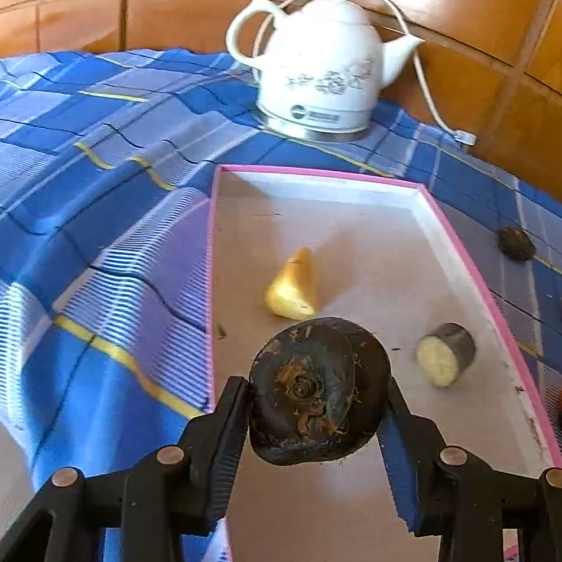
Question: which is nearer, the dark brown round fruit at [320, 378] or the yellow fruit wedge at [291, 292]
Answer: dark brown round fruit

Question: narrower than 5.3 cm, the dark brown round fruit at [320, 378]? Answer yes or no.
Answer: yes

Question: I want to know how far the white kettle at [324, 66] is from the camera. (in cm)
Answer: 33.7

